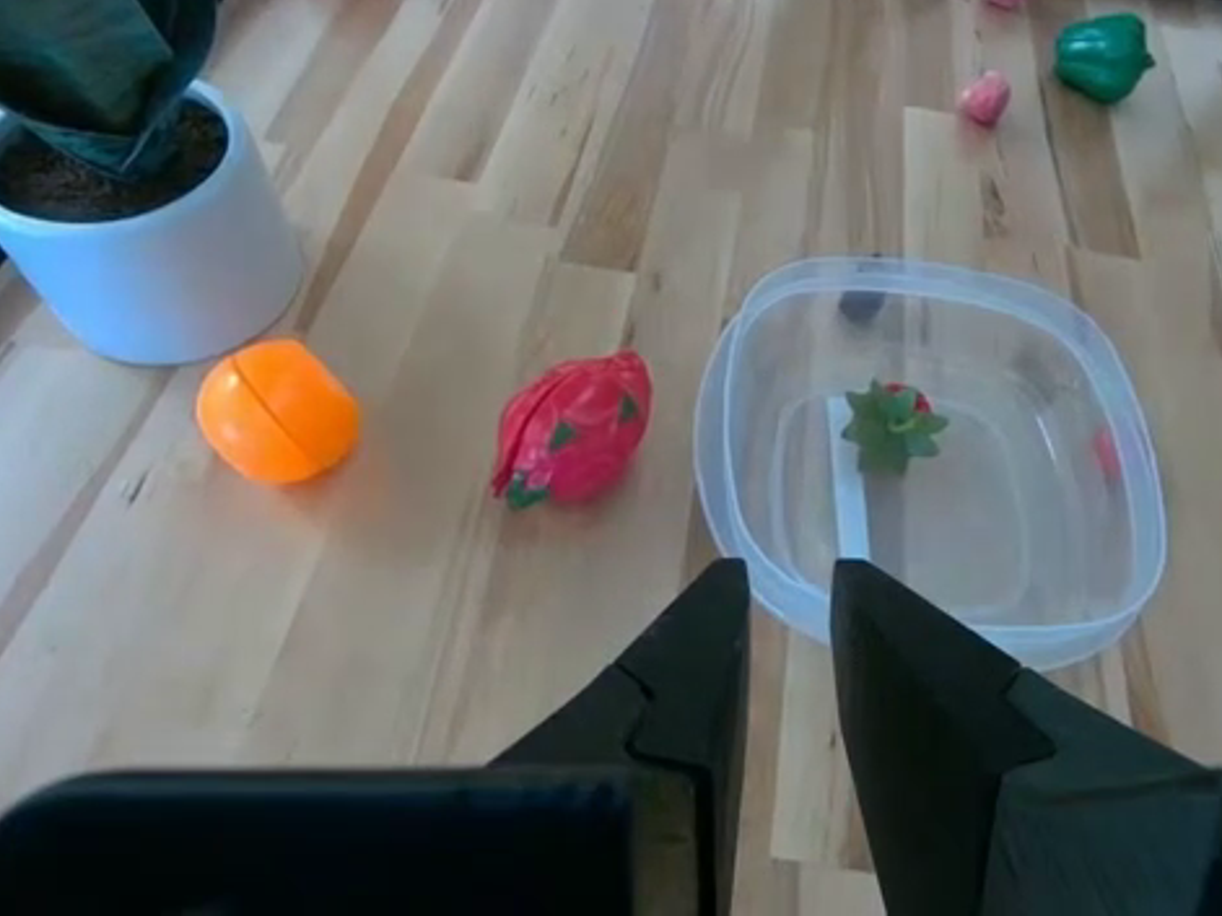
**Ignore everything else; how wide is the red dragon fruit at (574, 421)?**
5.4 centimetres.

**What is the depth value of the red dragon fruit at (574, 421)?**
30.1 centimetres.

